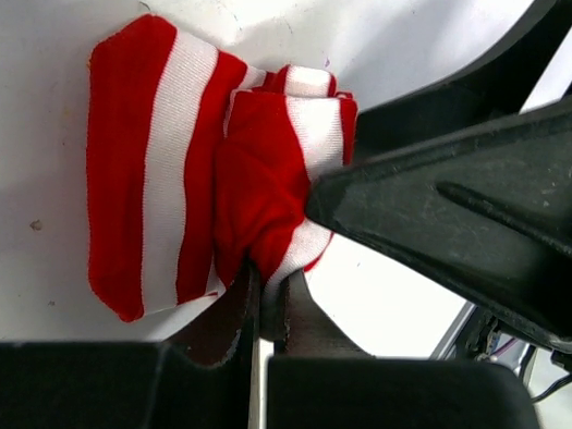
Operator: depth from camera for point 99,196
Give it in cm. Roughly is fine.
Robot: Maybe 11 cm.
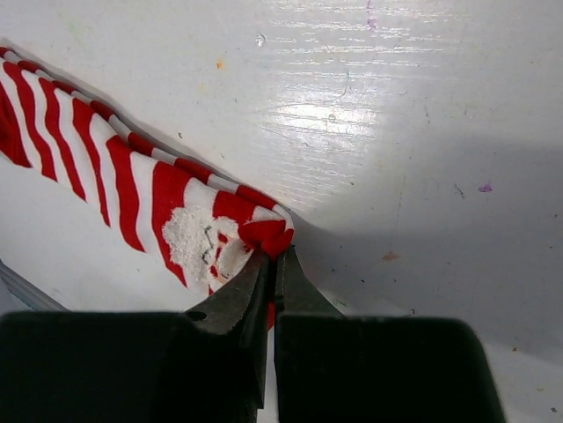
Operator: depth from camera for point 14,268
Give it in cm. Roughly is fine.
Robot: Maybe 50 cm.
